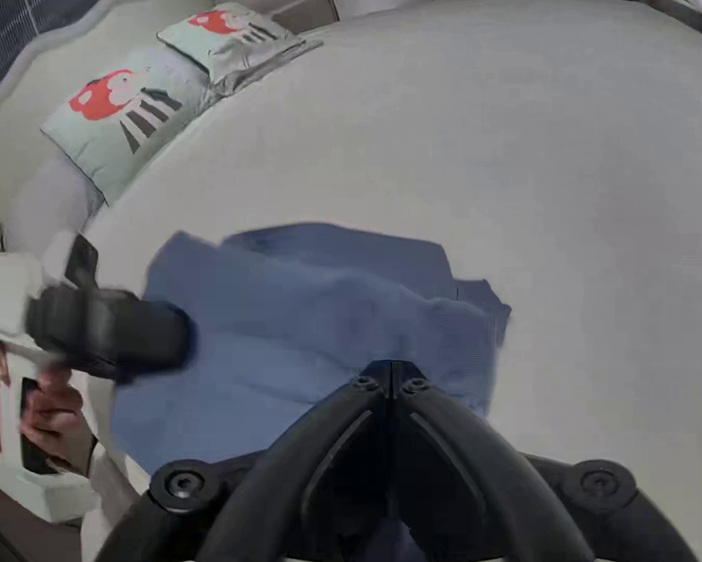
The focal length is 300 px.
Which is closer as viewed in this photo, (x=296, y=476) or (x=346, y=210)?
(x=296, y=476)

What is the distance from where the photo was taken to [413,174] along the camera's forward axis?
214mm

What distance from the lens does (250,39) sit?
76.9cm

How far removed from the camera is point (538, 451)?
0.101 m

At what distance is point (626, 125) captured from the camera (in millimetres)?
156

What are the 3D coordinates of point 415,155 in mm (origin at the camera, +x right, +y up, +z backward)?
(52, 104, -226)

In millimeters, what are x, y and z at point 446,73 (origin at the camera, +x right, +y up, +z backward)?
(116, 266, -302)

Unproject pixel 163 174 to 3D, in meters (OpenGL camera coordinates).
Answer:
(-0.368, 0.183, -0.476)

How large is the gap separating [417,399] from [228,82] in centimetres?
86.3

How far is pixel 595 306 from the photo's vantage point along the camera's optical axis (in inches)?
4.60

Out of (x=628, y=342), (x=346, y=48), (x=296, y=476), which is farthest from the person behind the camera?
(x=346, y=48)

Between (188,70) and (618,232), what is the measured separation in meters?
1.226

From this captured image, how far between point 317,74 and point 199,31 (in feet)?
2.267

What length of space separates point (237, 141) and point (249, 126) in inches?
1.85

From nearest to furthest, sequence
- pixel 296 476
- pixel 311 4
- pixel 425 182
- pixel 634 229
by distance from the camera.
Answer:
pixel 296 476 < pixel 634 229 < pixel 425 182 < pixel 311 4

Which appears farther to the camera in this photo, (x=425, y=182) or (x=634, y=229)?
(x=425, y=182)

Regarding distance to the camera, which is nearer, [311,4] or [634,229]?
[634,229]

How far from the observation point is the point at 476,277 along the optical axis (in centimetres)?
15.2

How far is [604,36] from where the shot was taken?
0.258 meters

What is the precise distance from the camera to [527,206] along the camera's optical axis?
0.161 meters

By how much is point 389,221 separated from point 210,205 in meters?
0.228

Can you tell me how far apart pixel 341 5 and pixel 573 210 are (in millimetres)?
2935

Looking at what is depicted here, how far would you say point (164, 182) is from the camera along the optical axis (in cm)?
44.4
